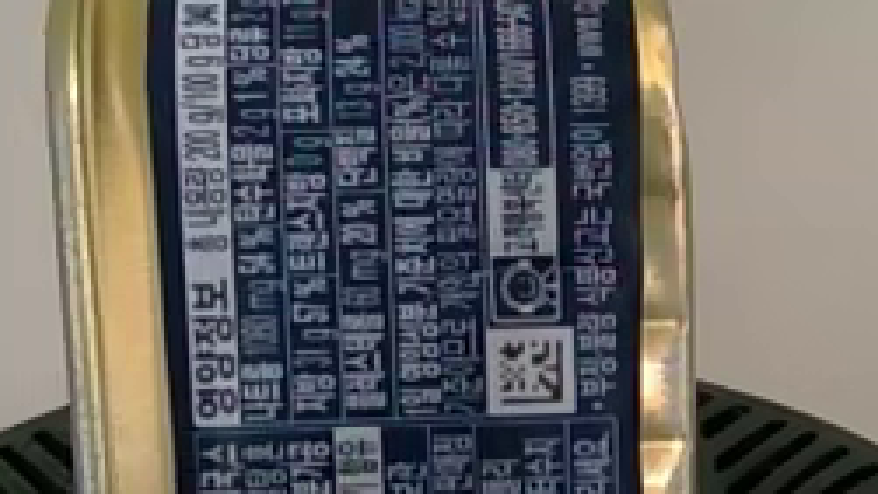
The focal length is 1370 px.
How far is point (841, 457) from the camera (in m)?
0.12
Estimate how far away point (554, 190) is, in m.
0.10
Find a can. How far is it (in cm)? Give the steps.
Location: (372, 190)
Opposite edges: (77, 483), (694, 436)
Span in pixels = sqrt((694 - 77)^2 + (483 - 436)^2) = 619 px
Physical span ≈ 4.7 cm
Distance from the camera = focal length * physical span / span in pixels = 1370 * 4.7 / 619 = 10.4 cm
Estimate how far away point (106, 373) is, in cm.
10.1
